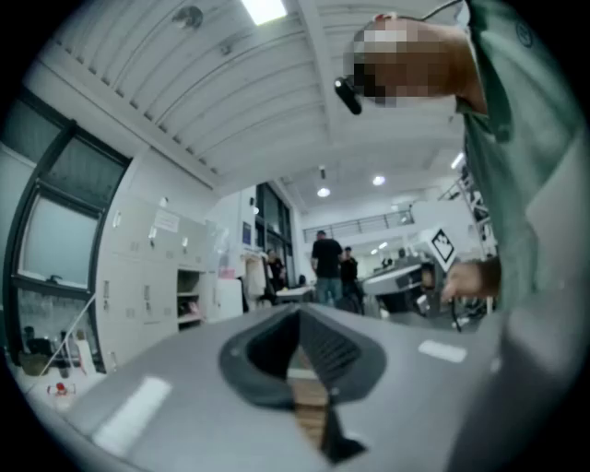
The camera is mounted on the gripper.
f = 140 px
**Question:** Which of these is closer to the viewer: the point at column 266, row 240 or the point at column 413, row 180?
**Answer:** the point at column 266, row 240

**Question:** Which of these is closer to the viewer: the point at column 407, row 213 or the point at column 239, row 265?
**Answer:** the point at column 239, row 265

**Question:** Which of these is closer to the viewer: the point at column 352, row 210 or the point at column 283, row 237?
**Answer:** the point at column 283, row 237

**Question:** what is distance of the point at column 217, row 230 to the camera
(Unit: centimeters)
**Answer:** 149 centimeters

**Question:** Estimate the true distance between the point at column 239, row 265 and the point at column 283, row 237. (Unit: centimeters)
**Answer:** 333 centimeters

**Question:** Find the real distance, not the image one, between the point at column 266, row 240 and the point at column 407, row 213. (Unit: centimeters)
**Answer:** 662 centimeters

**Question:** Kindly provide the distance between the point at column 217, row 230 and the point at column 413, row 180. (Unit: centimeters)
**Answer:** 791 centimeters

